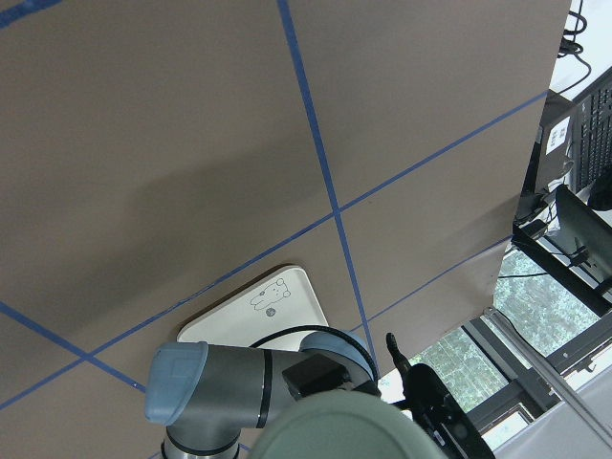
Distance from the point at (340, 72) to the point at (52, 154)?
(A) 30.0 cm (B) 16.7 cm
A
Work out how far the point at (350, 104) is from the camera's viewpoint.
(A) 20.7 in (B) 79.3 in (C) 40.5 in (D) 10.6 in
A
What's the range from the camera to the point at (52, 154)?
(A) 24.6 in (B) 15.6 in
B
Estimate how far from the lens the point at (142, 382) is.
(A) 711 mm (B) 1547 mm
A
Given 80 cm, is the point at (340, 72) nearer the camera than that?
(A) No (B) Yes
B
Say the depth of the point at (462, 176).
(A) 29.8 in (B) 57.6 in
A
